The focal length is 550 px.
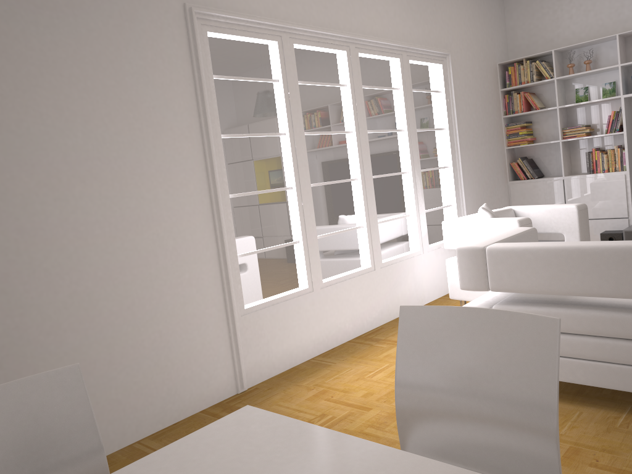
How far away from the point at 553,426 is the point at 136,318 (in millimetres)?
2398

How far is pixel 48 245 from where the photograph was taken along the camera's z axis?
277 centimetres

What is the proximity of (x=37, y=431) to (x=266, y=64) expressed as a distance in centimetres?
311

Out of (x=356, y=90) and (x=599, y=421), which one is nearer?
(x=599, y=421)

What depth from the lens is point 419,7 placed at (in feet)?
17.9

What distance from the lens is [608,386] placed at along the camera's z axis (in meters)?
2.74

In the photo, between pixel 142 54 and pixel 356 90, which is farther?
pixel 356 90

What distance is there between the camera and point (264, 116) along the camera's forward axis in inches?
155

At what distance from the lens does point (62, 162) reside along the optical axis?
2837 mm

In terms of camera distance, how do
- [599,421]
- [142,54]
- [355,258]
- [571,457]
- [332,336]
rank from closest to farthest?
[571,457] → [599,421] → [142,54] → [332,336] → [355,258]

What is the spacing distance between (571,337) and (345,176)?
7.52ft

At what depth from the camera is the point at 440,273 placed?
5.59m

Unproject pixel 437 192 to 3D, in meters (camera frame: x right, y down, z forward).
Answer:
(1.26, -0.34, 5.68)

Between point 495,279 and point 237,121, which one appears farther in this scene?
point 237,121

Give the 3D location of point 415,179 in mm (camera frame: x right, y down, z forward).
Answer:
(959, -442, 5298)

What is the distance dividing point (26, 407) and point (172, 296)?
6.25 ft

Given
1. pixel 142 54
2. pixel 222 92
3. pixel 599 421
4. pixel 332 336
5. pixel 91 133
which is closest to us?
pixel 599 421

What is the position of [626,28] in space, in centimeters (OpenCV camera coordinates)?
(345, -219, 608)

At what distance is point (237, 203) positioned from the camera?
3.74 meters

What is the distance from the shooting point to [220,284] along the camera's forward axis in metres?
3.55

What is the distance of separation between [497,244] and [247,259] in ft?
5.45

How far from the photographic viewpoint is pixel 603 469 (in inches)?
89.7

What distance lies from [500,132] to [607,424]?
15.4 feet
